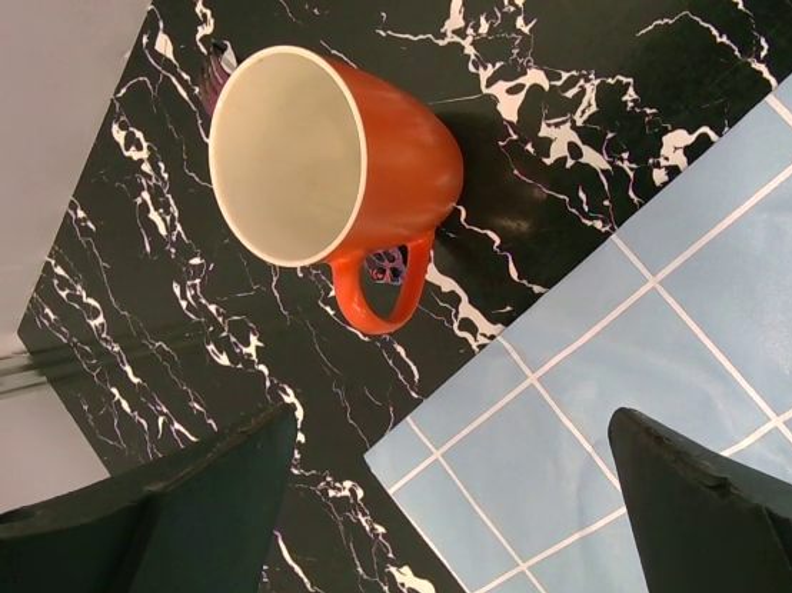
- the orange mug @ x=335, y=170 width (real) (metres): 0.115
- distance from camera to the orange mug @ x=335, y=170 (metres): 0.289
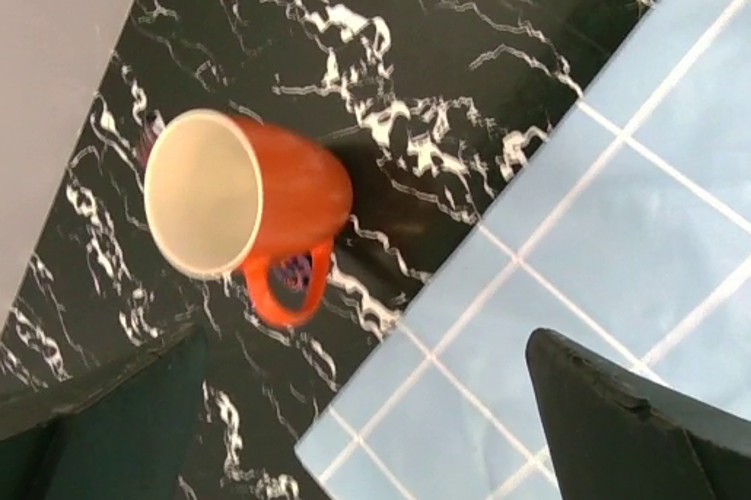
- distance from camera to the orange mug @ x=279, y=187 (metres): 0.279
